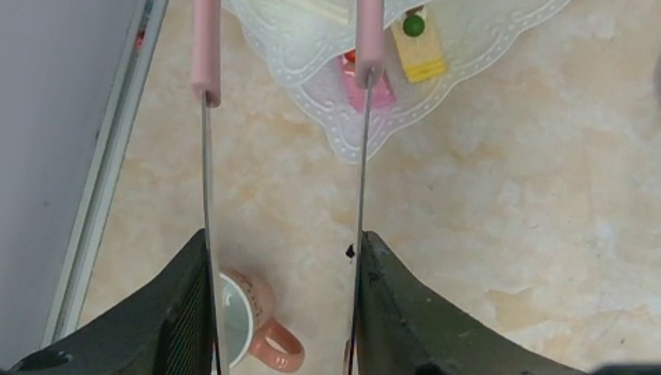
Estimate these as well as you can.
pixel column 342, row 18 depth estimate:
31.1 centimetres
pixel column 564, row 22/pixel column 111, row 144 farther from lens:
Pixel column 111, row 144
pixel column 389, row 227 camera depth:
44.3 centimetres
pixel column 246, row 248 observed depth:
46.5 centimetres
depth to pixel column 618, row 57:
41.6 centimetres
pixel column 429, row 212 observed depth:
43.8 centimetres
